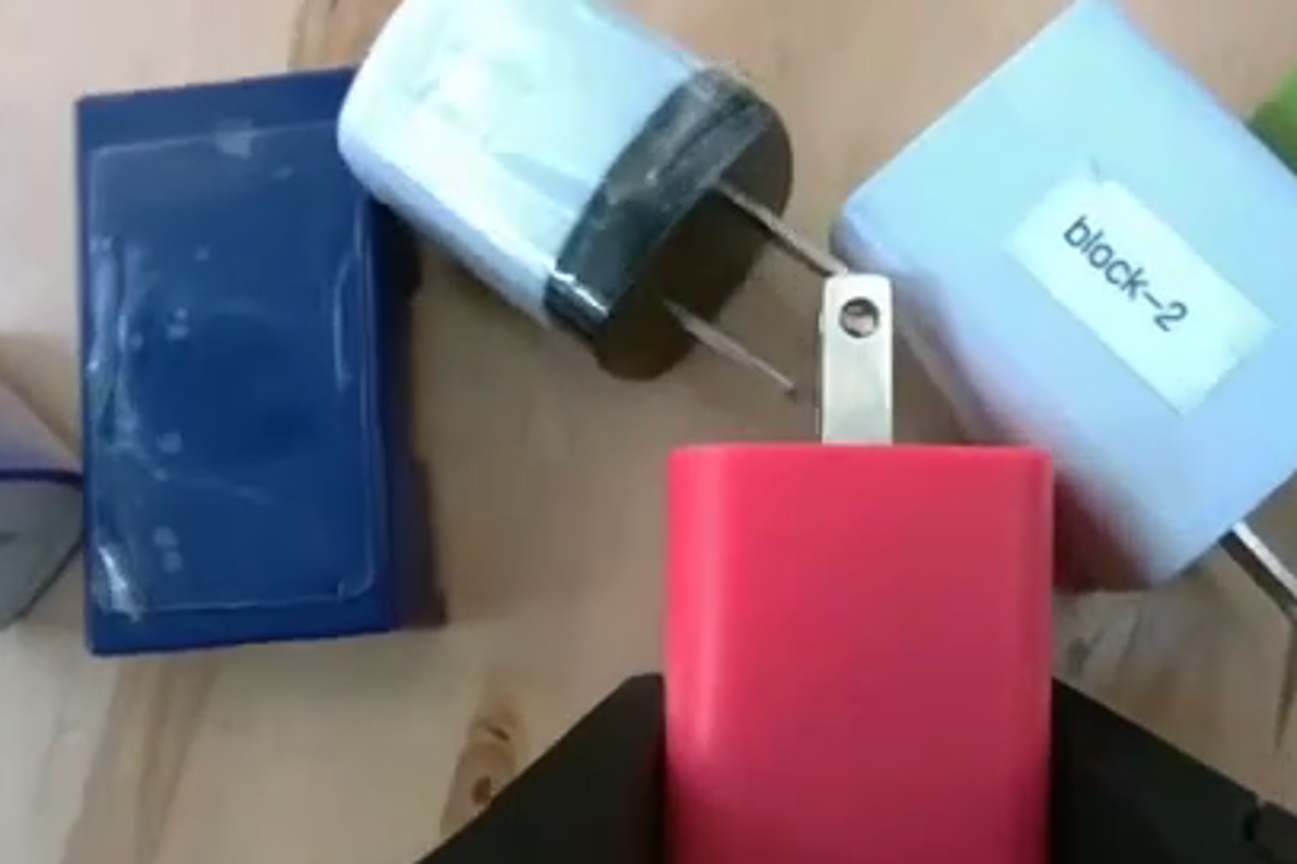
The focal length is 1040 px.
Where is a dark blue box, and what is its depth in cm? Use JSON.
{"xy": [246, 263], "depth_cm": 10.9}
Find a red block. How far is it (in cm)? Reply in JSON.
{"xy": [855, 553], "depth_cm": 8.3}
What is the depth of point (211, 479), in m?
0.108
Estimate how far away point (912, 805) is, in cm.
8.2
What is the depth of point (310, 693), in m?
0.123
